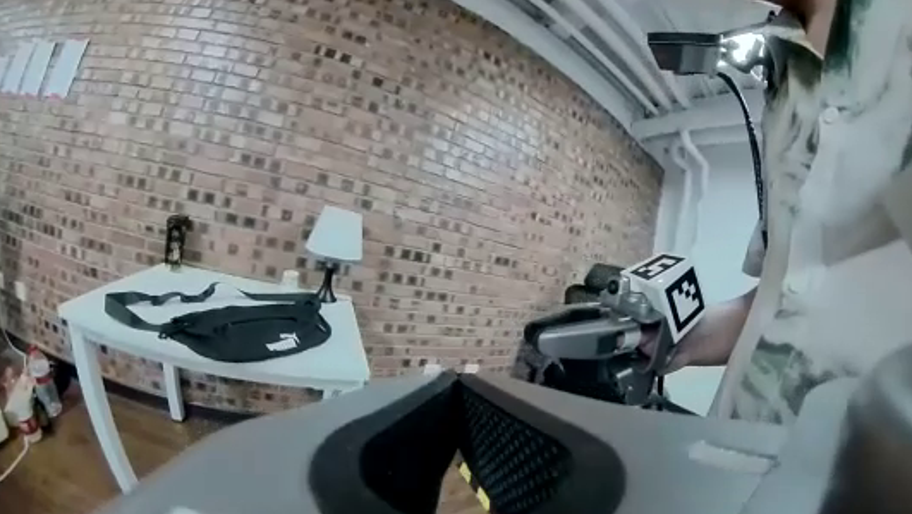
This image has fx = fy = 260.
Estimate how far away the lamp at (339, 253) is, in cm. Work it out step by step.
Physical size: about 18.4 cm
Edges: (310, 253), (361, 253)
Size in pixels = 361 - 310 = 51 px
Depth = focal length * physical size / size in pixels = 260 * 18.4 / 51 = 93.8 cm
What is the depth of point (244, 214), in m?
0.87
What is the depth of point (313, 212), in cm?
99.2
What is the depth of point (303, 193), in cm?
96.4
